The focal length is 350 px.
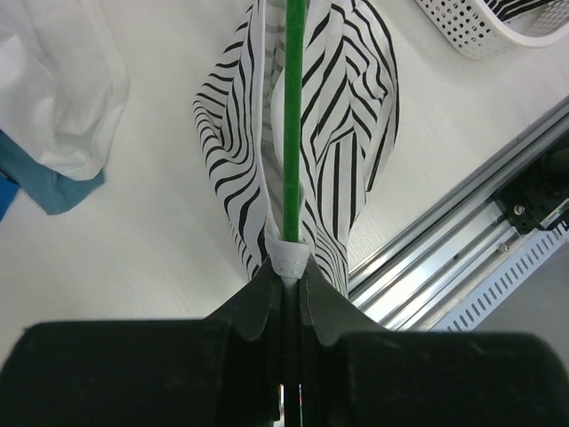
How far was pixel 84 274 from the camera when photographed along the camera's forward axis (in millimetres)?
346

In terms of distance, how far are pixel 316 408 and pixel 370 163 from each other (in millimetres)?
386

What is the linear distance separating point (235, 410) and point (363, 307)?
38.6 cm

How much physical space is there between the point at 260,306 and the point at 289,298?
15 millimetres

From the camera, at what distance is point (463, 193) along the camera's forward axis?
45.1 cm

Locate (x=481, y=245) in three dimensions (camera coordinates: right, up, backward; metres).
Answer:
(0.250, -0.041, -0.449)

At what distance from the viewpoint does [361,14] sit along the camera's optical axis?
41.2cm

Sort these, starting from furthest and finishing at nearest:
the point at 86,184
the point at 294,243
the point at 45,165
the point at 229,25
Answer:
the point at 229,25 > the point at 86,184 > the point at 45,165 > the point at 294,243

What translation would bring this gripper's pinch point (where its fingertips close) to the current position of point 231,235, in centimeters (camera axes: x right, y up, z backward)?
(-6.3, -0.4, -23.0)

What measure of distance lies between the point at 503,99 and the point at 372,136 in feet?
0.704

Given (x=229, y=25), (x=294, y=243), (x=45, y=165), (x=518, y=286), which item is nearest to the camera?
(x=294, y=243)

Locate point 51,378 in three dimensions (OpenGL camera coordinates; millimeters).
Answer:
(-21, -15, -31)

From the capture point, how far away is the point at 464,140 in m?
0.456

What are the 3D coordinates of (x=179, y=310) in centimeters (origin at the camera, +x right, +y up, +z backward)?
(-11.5, -10.2, -36.3)

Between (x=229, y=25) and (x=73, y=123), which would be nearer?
(x=73, y=123)

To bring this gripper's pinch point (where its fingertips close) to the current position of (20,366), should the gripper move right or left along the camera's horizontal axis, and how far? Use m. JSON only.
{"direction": "left", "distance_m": 0.026}

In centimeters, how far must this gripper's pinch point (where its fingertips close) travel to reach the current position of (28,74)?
22.6

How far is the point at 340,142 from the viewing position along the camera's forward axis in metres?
0.387

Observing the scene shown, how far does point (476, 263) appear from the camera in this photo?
1.457 ft

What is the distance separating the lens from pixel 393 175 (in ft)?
1.406

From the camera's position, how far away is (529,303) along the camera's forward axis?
45.5 cm

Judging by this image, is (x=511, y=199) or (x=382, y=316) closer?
(x=382, y=316)

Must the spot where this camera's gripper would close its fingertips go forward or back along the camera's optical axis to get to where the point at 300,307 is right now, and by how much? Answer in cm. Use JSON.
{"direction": "back", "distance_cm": 6.0}

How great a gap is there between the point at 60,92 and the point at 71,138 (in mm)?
48

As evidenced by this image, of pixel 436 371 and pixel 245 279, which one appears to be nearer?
pixel 436 371

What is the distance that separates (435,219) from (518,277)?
0.466 feet

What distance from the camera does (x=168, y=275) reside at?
36.4 cm
